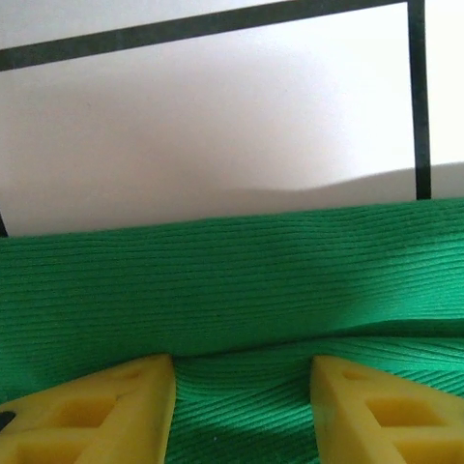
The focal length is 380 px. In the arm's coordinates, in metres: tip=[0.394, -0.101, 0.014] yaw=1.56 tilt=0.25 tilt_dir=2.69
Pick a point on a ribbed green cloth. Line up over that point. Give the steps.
Ribbed green cloth: pixel (246, 280)
Spot straight below the gripper: (240, 373)
Offset right in the picture ≈ 0.002 m
Offset up in the picture ≈ 0.025 m
Picture right, in the arm's axes = (cos(yaw), sin(yaw)) = (cos(1.56), sin(1.56)) = (0.011, 1.000)
Picture up, in the arm's axes = (-sin(yaw), cos(yaw)) = (-1.000, 0.011)
Move = offset right · picture right + offset up · picture up = 0.002 · (0.011, 1.000) + 0.025 · (-1.000, 0.011) = (-0.025, 0.002) m
Target = tip + move = (0.394, -0.101) + (-0.025, 0.002) = (0.369, -0.099) m
Distance to move = √((-0.025)² + 0.002²) = 0.025 m
Lined up before moving (within 0.02 m)? 0.025 ≥ 0.02, so no
